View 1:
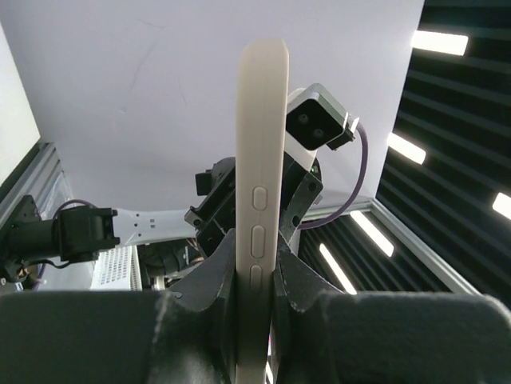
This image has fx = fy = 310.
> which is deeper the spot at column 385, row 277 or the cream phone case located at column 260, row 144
The spot at column 385, row 277 is further.
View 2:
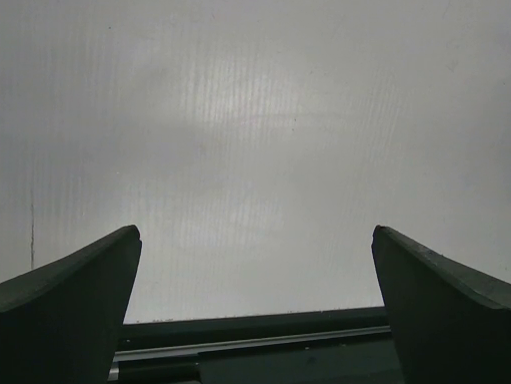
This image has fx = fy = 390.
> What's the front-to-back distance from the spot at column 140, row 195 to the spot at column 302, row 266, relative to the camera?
The spot at column 302, row 266 sits 0.06 meters further back.
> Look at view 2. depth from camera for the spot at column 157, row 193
The spot at column 157, row 193 sits about 0.27 meters away.
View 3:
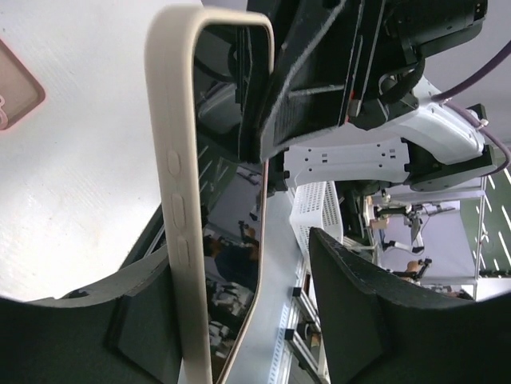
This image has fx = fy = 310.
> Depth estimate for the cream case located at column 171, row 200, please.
Roughly 0.09 meters.
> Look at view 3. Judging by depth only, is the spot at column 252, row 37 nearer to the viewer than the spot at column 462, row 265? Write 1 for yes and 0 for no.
1
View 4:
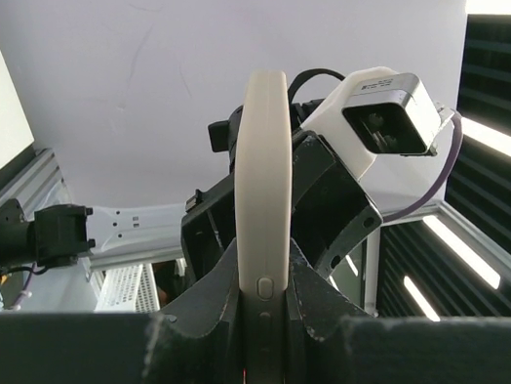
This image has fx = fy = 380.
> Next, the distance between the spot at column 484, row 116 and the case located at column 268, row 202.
Approximately 2.95 meters.
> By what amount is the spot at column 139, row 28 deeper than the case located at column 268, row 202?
That's about 0.66 meters.
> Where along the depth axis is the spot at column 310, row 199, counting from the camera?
The camera is 0.23 meters from the spot at column 310, row 199.
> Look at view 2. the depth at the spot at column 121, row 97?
0.25 meters, roughly.
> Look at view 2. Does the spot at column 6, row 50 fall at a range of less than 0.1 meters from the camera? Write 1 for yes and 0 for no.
0
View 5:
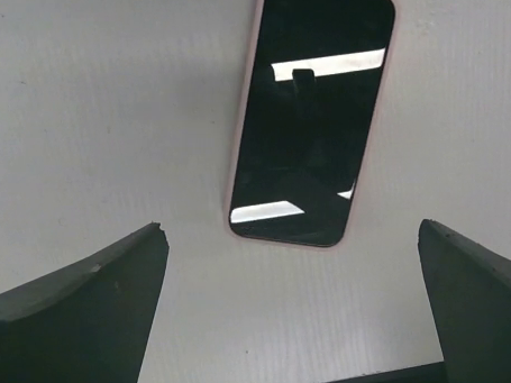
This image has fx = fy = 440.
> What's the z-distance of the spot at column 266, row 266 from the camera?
Depth: 0.28 meters.
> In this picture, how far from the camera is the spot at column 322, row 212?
Looks like 0.26 meters.
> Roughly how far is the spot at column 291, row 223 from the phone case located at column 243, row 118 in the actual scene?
About 0.07 meters, straight-line.
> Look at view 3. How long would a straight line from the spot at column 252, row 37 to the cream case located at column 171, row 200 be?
Just about 0.08 meters.
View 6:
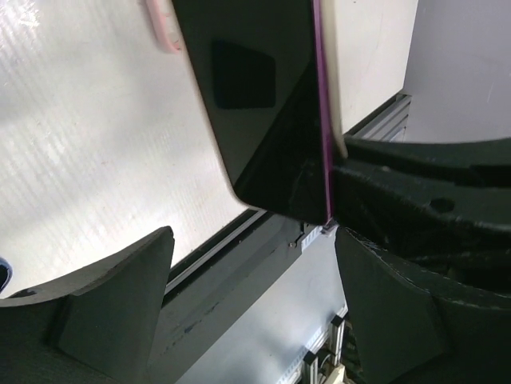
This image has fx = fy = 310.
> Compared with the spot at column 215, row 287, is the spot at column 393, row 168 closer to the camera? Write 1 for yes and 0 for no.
1
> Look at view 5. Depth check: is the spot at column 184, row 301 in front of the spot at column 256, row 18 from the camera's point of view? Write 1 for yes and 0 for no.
0
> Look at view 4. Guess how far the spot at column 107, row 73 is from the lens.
The depth is 0.78 meters.
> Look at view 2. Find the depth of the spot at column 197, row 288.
Roughly 0.30 meters.
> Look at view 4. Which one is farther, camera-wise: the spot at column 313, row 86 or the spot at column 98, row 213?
That would be the spot at column 313, row 86.
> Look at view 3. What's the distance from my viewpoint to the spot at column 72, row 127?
About 0.35 meters.
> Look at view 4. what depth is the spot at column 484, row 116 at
Maybe 2.55 meters.
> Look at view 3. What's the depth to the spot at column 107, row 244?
Somewhere near 0.38 meters.
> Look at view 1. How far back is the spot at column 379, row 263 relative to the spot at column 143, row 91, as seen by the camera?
I'd say 2.52 meters.
